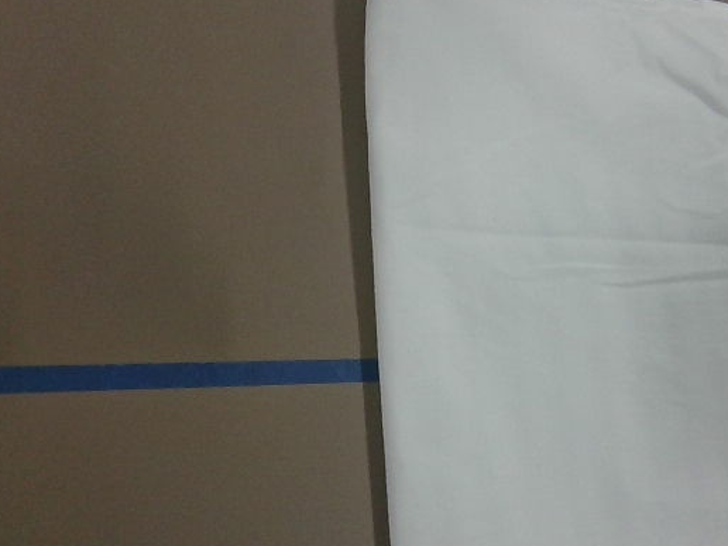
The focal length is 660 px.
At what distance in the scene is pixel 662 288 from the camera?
1.062 feet

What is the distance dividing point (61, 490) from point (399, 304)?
0.146 meters

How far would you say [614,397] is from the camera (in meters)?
0.307

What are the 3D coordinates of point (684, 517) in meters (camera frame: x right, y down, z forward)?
(0.151, 0.115, 0.306)

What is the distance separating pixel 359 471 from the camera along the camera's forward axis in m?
0.270

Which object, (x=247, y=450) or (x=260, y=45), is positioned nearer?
(x=247, y=450)

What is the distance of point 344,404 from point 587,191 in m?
0.159

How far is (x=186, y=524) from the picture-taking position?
9.84 inches

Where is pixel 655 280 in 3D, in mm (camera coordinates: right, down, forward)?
(145, 4, 323)

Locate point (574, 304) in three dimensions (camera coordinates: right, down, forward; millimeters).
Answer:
(100, 15, 309)

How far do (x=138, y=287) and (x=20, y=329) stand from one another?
0.044 metres

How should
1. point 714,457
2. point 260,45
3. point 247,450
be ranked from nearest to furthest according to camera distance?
point 247,450 → point 260,45 → point 714,457

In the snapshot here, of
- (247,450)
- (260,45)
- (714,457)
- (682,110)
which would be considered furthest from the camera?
(682,110)

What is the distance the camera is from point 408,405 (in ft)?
0.906

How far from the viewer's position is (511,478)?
28.4cm

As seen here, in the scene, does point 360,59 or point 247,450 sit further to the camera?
point 360,59

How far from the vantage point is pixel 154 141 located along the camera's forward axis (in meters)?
0.270

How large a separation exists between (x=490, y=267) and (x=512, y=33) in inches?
4.72

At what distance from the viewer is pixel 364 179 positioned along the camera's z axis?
292 millimetres

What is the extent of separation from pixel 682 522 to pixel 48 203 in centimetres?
31.0

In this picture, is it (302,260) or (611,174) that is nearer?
(302,260)

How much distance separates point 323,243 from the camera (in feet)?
0.925

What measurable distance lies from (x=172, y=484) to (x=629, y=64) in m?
0.297
